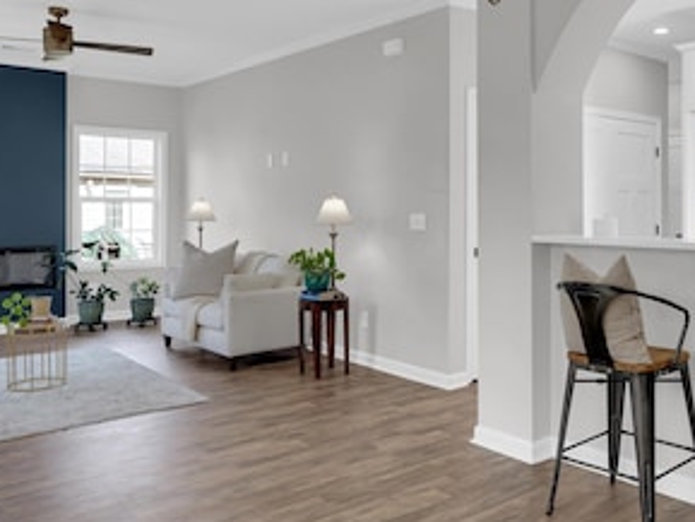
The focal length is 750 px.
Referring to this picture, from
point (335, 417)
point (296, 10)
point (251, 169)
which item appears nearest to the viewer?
point (335, 417)

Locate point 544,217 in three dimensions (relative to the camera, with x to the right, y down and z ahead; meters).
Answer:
(0.98, -0.21, 3.58)

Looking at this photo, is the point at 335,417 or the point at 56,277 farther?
the point at 56,277

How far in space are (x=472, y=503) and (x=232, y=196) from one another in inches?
213

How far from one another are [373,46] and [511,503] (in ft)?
12.7

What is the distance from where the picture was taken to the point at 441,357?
533 centimetres

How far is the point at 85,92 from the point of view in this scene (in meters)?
8.57

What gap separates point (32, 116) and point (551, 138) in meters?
6.34

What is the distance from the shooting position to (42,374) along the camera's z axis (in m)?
6.05

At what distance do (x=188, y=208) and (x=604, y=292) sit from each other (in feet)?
22.6

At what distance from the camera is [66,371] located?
6.03 meters

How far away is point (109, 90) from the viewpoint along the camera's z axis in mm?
8714

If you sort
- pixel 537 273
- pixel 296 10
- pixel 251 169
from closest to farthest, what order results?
pixel 537 273 → pixel 296 10 → pixel 251 169

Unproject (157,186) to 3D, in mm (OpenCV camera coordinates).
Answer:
(-2130, -893, 9170)

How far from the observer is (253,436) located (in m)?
4.29

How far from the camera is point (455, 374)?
5.29 metres

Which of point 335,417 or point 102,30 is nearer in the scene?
point 335,417

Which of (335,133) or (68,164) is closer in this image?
(335,133)

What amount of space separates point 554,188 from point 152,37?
4.48m

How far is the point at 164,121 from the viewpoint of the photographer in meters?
9.08

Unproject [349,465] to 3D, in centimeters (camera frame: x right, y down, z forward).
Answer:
(4, 98, 375)

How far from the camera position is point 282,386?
545 cm

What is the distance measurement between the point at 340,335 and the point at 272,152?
195cm
